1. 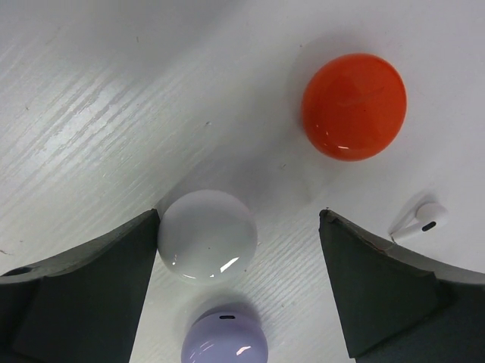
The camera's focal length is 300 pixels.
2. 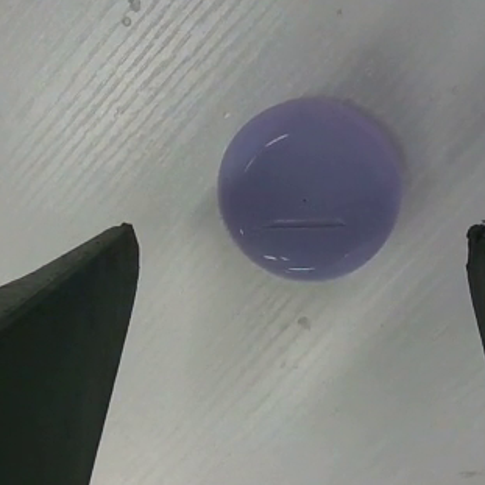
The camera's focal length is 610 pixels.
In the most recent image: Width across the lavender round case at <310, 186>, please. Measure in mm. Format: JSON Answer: {"value_mm": 49}
